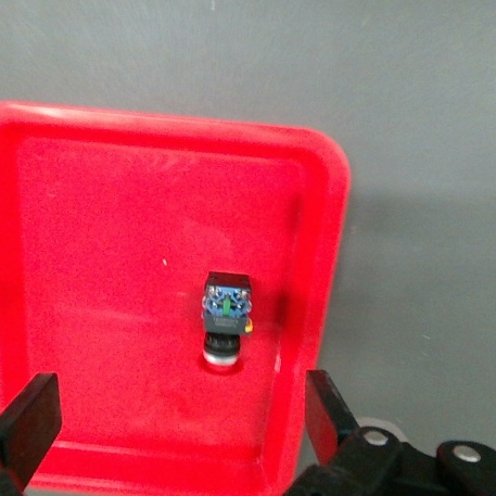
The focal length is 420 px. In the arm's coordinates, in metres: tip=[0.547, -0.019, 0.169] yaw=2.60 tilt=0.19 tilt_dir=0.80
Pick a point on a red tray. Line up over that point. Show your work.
Red tray: pixel (77, 248)
Going straight down, the gripper lands at: (207, 258)
Offset right in the image ≈ -0.103 m
Offset up in the image ≈ 0.009 m
Image right, in the arm's axes = (cos(yaw), sin(yaw)) = (cos(2.60), sin(2.60)) = (-0.857, 0.516)
Image up, in the arm's axes = (-sin(yaw), cos(yaw)) = (-0.516, -0.857)
Move = offset right × image right + offset up × image up = -0.103 × (-0.857, 0.516) + 0.009 × (-0.516, -0.857) = (0.084, -0.061) m
Target = tip + move = (0.547, -0.019) + (0.084, -0.061) = (0.631, -0.080) m
Distance to move = √(0.084² + (-0.061)²) = 0.104 m
Already lined up (within 0.02 m)? 0.104 ≥ 0.02, so no
